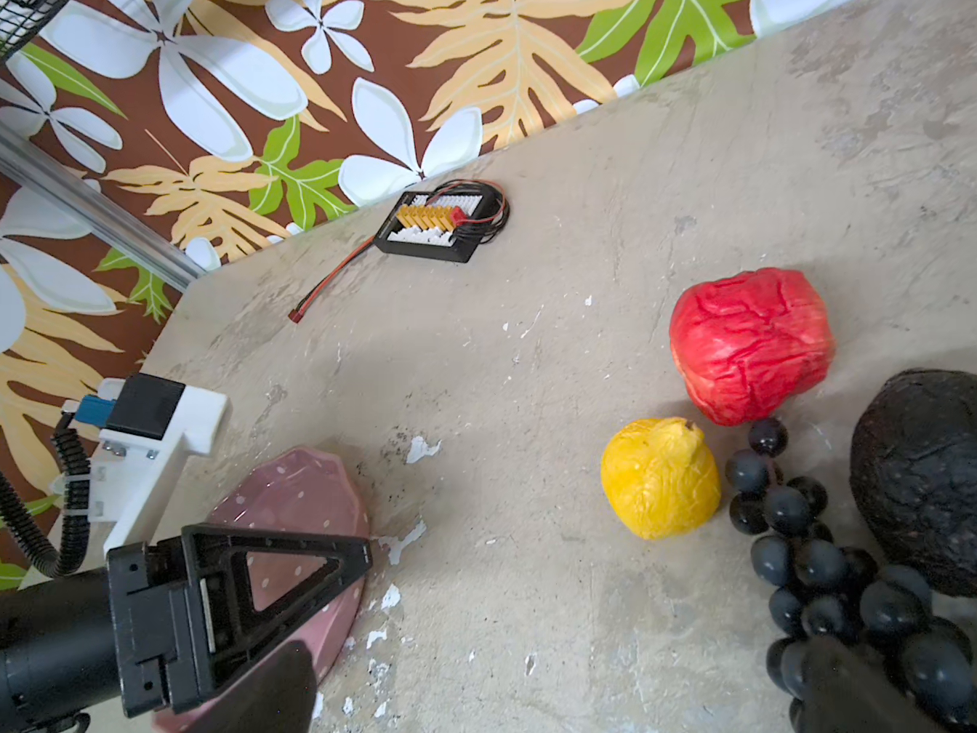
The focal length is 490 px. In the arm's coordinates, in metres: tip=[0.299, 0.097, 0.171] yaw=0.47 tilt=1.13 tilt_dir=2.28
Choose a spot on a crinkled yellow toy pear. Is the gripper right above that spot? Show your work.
Crinkled yellow toy pear: at (660, 477)
Going straight down, the gripper lands at: (720, 719)
Error right in the image ≈ -0.001 m
Error up in the image ≈ 0.085 m
Image right, in the arm's axes = (cos(yaw), sin(yaw)) = (cos(0.47), sin(0.47)) = (0.892, 0.453)
Image up, in the arm's axes = (-sin(yaw), cos(yaw)) = (-0.453, 0.892)
Move = error right · image right + error up · image up = -0.001 · (0.892, 0.453) + 0.085 · (-0.453, 0.892) = (-0.039, 0.075) m
Goal = tip + move = (0.299, 0.097) + (-0.039, 0.075) = (0.260, 0.172) m
Distance to move = √((-0.039)² + 0.075²) = 0.085 m
Lined up (within 0.02 m)? 0.085 ≥ 0.02, so no
